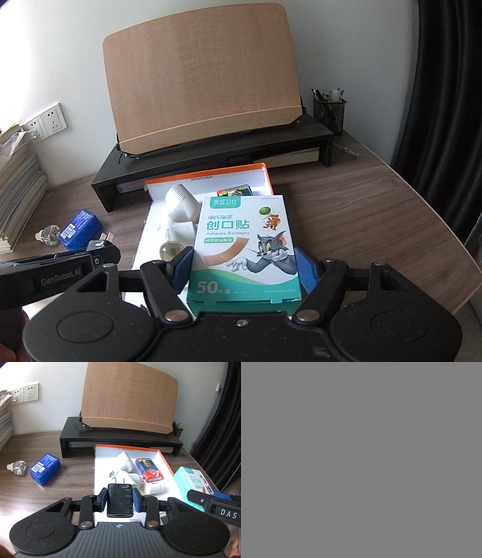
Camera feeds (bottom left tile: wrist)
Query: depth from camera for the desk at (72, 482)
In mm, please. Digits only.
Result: 280
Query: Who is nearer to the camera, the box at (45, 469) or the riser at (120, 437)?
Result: box
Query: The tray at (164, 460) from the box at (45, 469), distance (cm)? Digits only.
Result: 36.5
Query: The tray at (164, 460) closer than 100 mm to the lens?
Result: no
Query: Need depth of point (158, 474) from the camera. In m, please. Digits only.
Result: 0.339
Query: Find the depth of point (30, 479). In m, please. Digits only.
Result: 0.247
